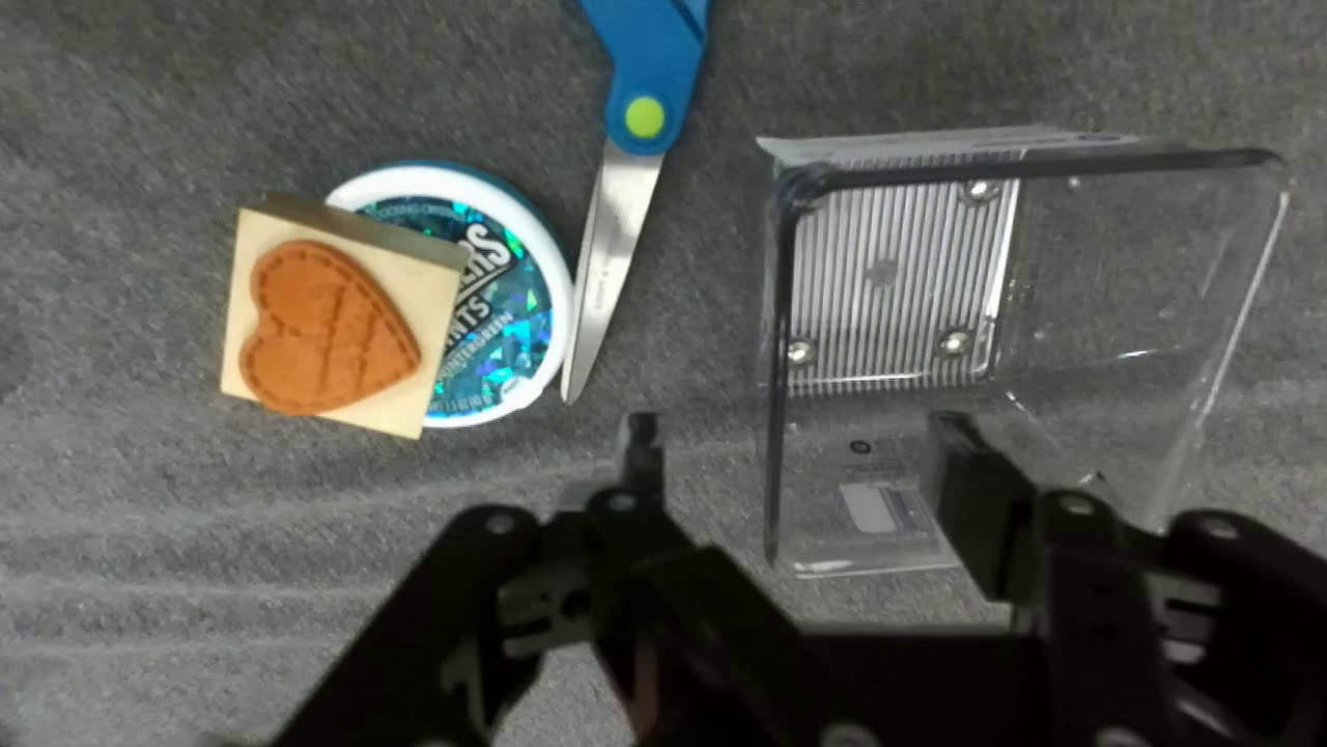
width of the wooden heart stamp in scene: 4 cm.
